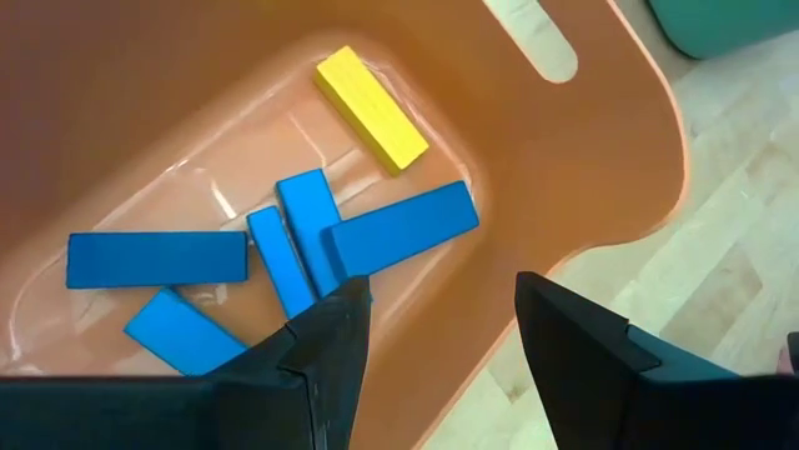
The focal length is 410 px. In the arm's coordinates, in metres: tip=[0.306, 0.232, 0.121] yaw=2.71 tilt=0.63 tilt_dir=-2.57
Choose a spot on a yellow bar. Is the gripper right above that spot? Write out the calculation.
Yellow bar: at (367, 106)
Where the gripper would land: (342, 298)
Gap right in the image ~ 0.007 m
Gap up in the image ~ 0.104 m
Image right, in the arm's axes = (cos(yaw), sin(yaw)) = (cos(2.71), sin(2.71)) = (-0.908, 0.418)
Image up, in the arm's axes = (-sin(yaw), cos(yaw)) = (-0.418, -0.908)
Move = gap right * image right + gap up * image up = 0.007 * (-0.908, 0.418) + 0.104 * (-0.418, -0.908) = (-0.050, -0.092) m
Goal = tip + move = (0.306, 0.232) + (-0.050, -0.092) = (0.256, 0.140) m
Distance to move = sqrt((-0.050)**2 + (-0.092)**2) = 0.105 m
Lined up (within 0.02 m)? 0.105 >= 0.02, so no
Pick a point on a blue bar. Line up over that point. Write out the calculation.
Blue bar: at (115, 260)
Where the gripper would land: (342, 298)
Gap right in the image ~ -0.104 m
Gap up in the image ~ 0.016 m
Image right, in the arm's axes = (cos(yaw), sin(yaw)) = (cos(2.71), sin(2.71)) = (-0.908, 0.418)
Image up, in the arm's axes = (-sin(yaw), cos(yaw)) = (-0.418, -0.908)
Move = gap right * image right + gap up * image up = -0.104 * (-0.908, 0.418) + 0.016 * (-0.418, -0.908) = (0.088, -0.058) m
Goal = tip + move = (0.306, 0.232) + (0.088, -0.058) = (0.394, 0.174) m
Distance to move = sqrt(0.088**2 + (-0.058)**2) = 0.105 m
Lined up to begin with (within 0.02 m)? 0.105 >= 0.02, so no
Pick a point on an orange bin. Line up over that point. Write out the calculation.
Orange bin: at (165, 110)
Where the gripper would land: (342, 298)
Gap right in the image ~ -0.088 m
Gap up in the image ~ 0.082 m
Image right, in the arm's axes = (cos(yaw), sin(yaw)) = (cos(2.71), sin(2.71)) = (-0.908, 0.418)
Image up, in the arm's axes = (-sin(yaw), cos(yaw)) = (-0.418, -0.908)
Move = gap right * image right + gap up * image up = -0.088 * (-0.908, 0.418) + 0.082 * (-0.418, -0.908) = (0.046, -0.111) m
Goal = tip + move = (0.306, 0.232) + (0.046, -0.111) = (0.352, 0.121) m
Distance to move = sqrt(0.046**2 + (-0.111)**2) = 0.120 m
Lined up to begin with (within 0.02 m)? 0.120 >= 0.02, so no
